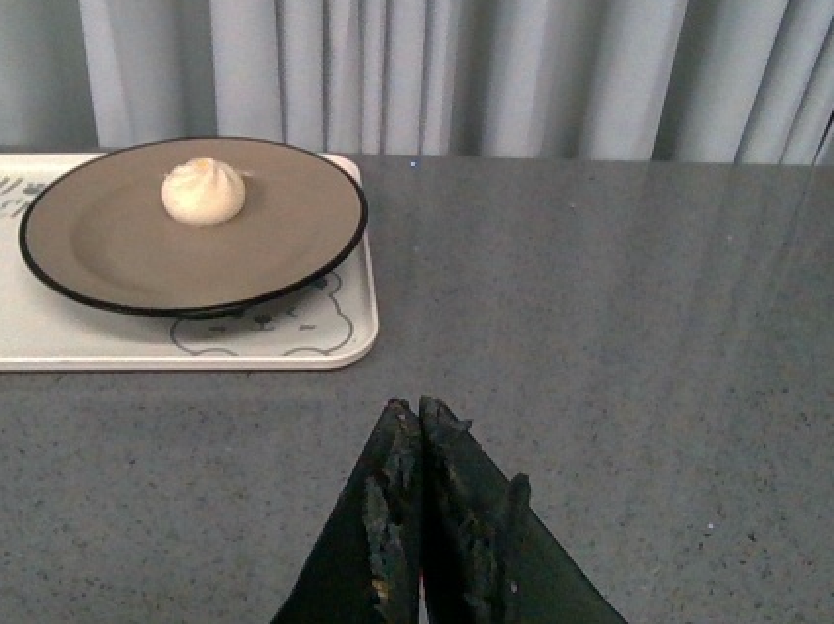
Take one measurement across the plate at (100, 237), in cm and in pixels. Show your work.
True span ≈ 22.4 cm
Edges: (20, 226), (365, 226)
Apparent span = 365 - 20 = 345 px
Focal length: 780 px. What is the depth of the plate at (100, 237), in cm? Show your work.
Distance from the camera = focal length × true span / apparent span = 780 × 22.4 / 345 = 50.6 cm
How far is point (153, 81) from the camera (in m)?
0.69
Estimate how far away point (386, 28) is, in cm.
65.2
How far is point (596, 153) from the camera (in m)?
0.73
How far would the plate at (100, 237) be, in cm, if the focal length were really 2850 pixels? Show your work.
Distance from the camera = focal length × true span / apparent span = 2850 × 22.4 / 345 = 185.0 cm
